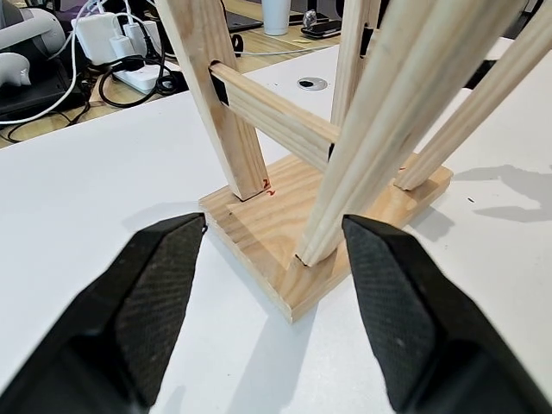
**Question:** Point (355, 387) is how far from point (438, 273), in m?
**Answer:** 0.148

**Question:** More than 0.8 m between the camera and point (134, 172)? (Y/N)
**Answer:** N

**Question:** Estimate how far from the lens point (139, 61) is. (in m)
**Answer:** 0.490

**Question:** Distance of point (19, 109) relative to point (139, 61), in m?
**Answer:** 0.210

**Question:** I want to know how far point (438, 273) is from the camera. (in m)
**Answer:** 0.061

